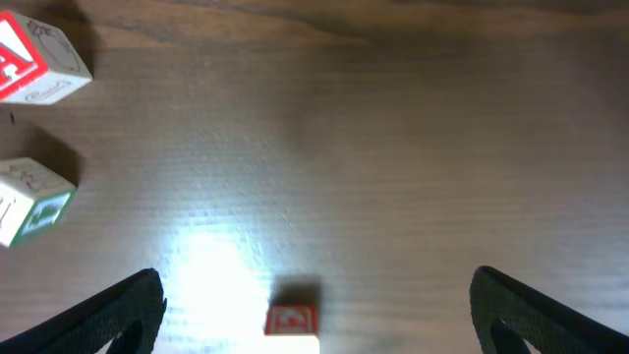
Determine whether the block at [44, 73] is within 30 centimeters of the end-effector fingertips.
yep
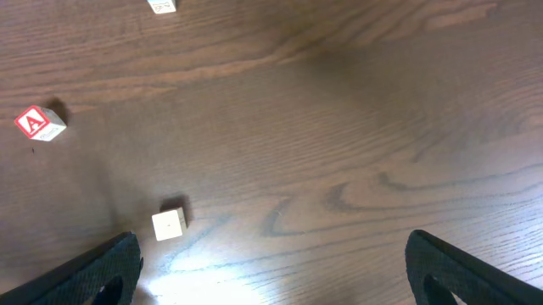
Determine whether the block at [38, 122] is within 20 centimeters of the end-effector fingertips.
nope
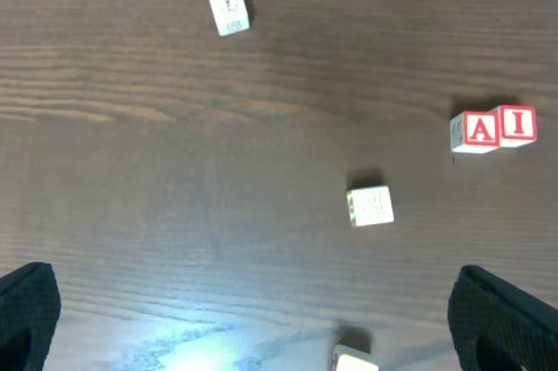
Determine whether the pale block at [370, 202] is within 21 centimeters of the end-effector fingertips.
nope
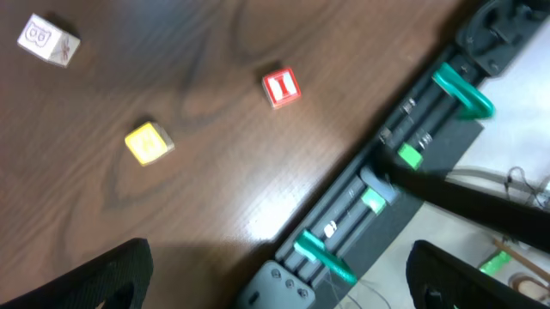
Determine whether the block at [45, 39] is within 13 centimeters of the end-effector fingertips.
nope
